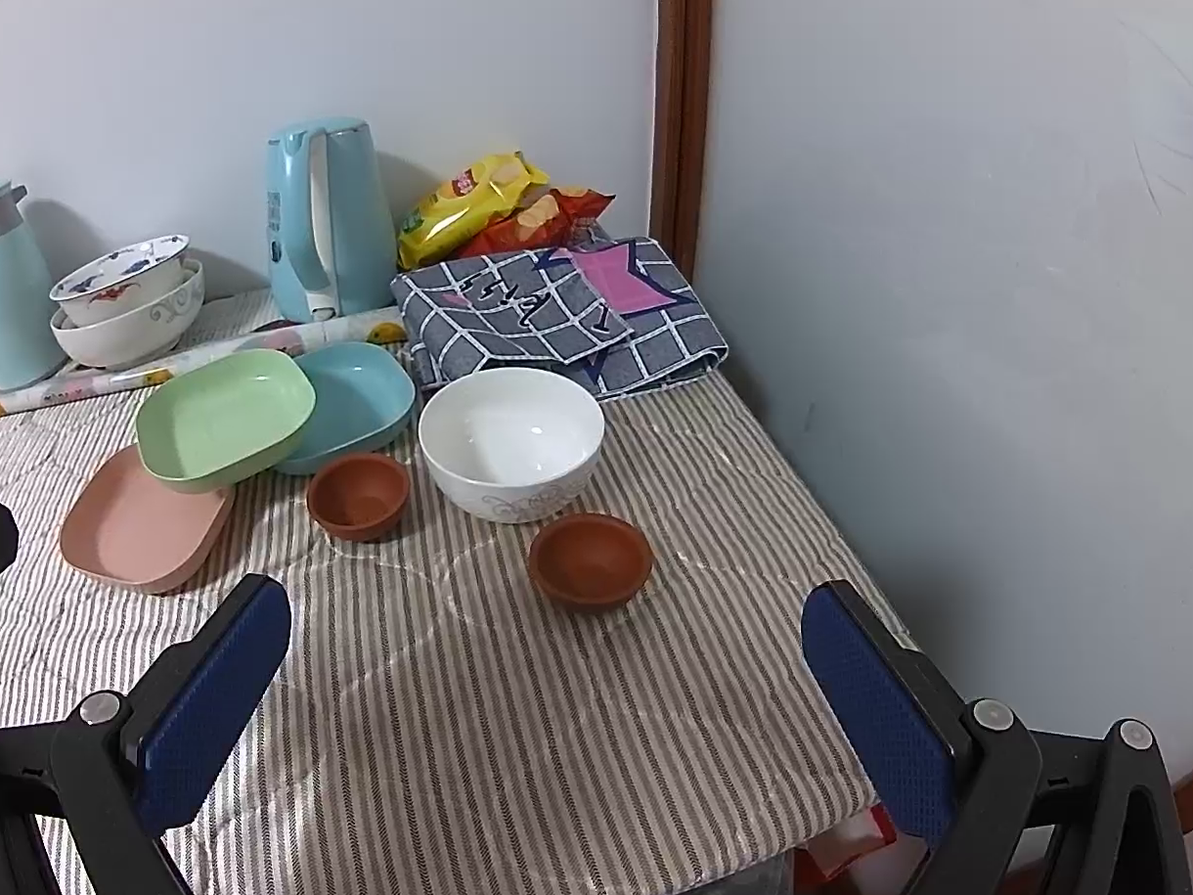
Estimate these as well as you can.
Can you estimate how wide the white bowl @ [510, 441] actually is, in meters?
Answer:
0.118 meters.
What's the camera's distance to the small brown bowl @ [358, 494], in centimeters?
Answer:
40.3 centimeters.
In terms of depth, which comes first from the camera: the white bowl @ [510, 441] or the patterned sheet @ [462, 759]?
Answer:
The patterned sheet.
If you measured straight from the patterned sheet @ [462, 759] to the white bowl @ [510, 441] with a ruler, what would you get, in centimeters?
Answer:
22.8 centimeters.
